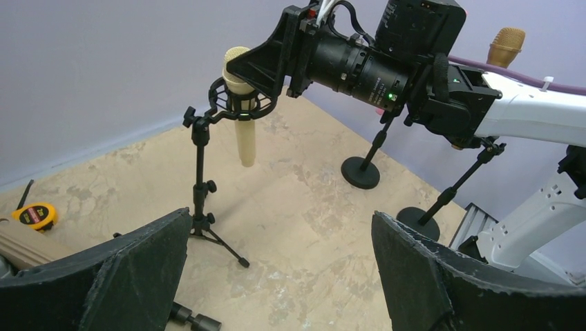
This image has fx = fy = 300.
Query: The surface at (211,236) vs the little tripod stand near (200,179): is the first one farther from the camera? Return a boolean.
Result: true
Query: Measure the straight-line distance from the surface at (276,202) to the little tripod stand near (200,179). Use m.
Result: 0.263m
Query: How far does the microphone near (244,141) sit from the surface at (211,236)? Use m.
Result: 0.219m
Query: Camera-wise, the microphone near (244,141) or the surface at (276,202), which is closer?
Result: the microphone near (244,141)
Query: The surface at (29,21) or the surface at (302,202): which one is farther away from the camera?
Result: the surface at (302,202)
